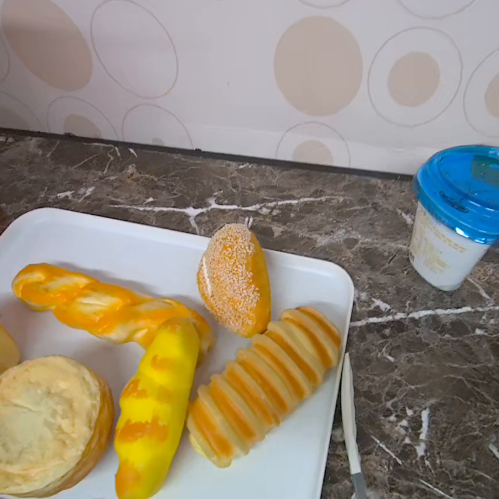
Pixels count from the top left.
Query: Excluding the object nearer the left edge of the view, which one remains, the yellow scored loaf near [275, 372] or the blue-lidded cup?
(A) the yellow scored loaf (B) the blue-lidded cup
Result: B
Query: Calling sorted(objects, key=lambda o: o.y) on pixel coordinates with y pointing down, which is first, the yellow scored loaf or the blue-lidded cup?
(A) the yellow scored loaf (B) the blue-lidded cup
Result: B
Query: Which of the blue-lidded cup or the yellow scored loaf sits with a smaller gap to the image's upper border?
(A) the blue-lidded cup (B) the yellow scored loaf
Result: A
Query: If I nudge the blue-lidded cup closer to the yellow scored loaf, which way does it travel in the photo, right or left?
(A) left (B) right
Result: A
